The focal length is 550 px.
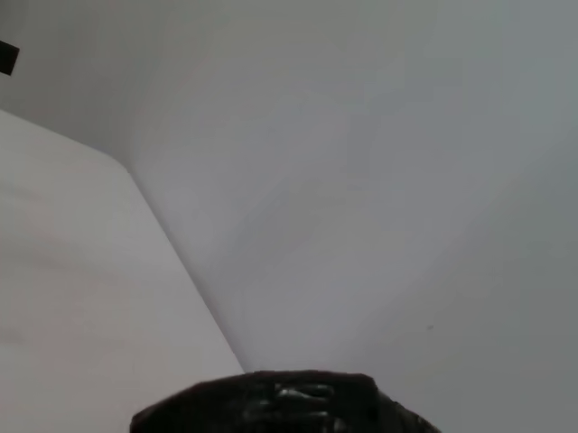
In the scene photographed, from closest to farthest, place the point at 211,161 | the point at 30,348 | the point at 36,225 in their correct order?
the point at 30,348
the point at 36,225
the point at 211,161

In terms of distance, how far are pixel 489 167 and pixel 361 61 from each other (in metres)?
0.170

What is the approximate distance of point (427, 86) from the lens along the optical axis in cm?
46.4

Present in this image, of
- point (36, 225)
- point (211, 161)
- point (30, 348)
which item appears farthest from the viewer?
point (211, 161)

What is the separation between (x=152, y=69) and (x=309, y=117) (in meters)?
0.306

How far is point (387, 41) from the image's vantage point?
500 millimetres

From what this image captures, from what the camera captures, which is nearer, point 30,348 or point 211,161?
point 30,348

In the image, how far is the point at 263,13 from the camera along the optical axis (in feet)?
2.033

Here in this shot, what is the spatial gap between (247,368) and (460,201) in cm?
24.8

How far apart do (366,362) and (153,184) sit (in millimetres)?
370

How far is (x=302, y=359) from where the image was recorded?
47.9 centimetres

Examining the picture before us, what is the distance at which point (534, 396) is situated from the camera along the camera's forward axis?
1.182ft

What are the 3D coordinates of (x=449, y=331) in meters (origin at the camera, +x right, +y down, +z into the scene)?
(0.113, 0.084, 0.405)

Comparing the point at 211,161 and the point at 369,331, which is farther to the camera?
the point at 211,161

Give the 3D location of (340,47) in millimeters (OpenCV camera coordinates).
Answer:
(45, -166, 535)

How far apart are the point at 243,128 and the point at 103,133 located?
0.285 meters

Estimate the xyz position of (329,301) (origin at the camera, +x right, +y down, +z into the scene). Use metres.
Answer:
(0.030, 0.073, 0.476)

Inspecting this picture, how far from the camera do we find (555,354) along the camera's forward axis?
0.359 metres

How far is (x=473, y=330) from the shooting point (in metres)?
0.394

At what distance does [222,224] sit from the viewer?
584 mm

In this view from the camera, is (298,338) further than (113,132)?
No

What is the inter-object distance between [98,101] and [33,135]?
0.705 ft

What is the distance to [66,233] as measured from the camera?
0.498 m
